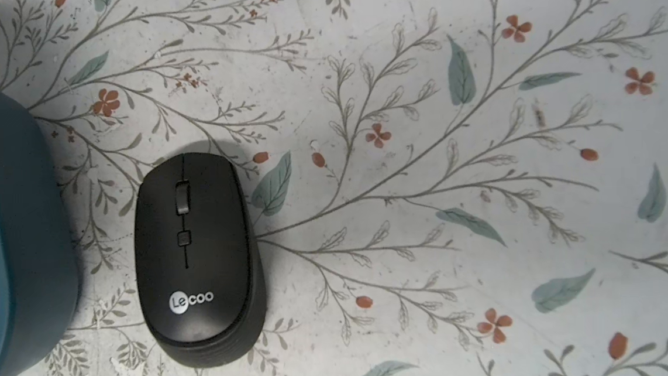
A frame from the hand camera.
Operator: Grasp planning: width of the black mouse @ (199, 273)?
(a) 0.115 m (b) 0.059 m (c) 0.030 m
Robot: b
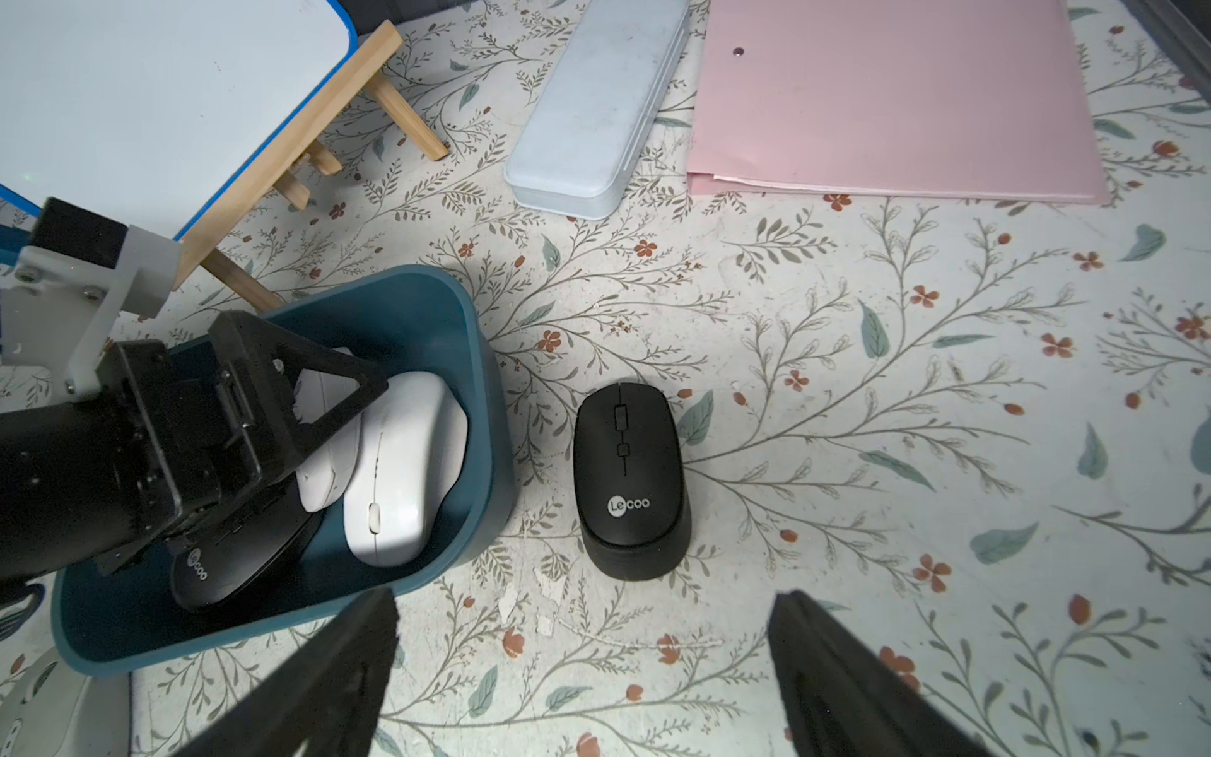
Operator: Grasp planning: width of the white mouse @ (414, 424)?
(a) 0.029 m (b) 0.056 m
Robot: b
